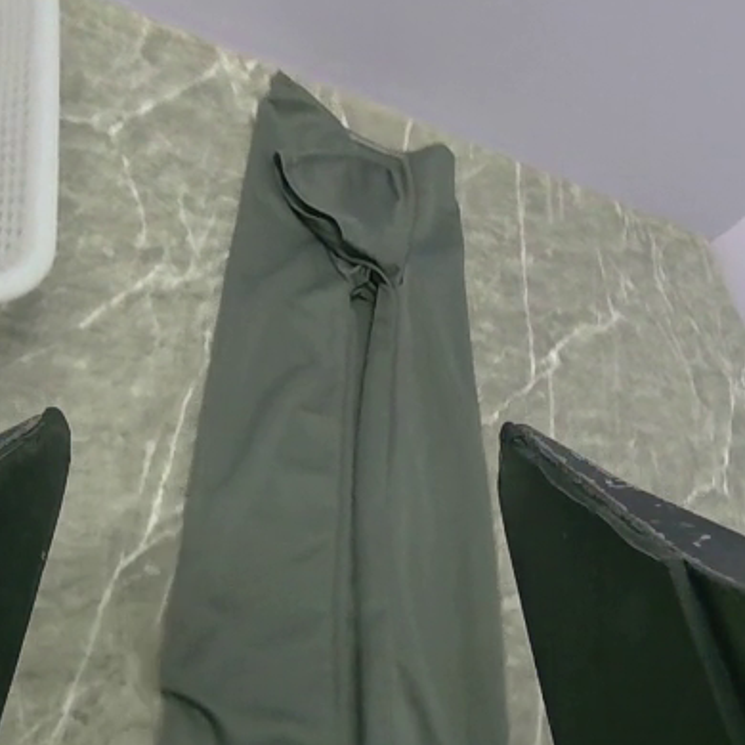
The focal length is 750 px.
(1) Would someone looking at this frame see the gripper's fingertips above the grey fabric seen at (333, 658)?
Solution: Yes.
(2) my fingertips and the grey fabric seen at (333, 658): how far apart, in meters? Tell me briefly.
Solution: Roughly 0.324 m.
